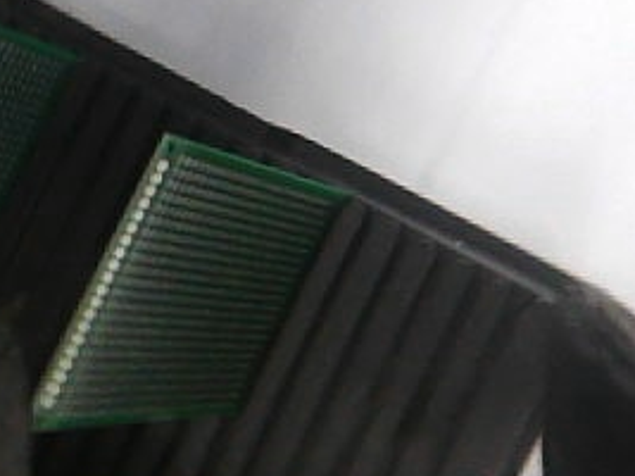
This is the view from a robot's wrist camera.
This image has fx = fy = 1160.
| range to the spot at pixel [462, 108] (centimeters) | 31.8 |
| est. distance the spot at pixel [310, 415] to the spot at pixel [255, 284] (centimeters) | 3.8 |
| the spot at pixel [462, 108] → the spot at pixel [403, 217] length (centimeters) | 4.9 |
